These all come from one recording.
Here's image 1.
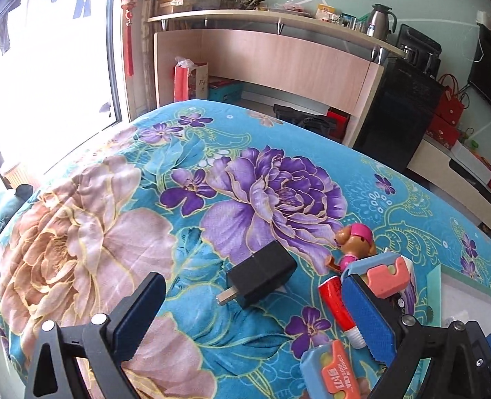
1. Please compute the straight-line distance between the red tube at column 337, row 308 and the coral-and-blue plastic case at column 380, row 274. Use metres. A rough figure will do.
Looks like 0.05 meters.
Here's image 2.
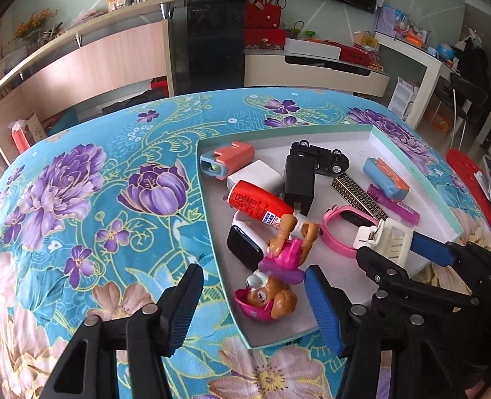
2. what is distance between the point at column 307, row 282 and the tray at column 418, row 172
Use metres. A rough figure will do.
Straight line: 0.27 meters.
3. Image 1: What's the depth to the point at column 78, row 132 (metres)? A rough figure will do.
1.25 meters.
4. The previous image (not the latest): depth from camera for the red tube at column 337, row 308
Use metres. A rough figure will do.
The depth is 0.16 meters.
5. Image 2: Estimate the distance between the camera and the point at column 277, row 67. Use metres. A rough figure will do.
1.17 meters.
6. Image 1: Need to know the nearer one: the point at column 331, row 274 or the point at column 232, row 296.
The point at column 232, row 296 is in front.
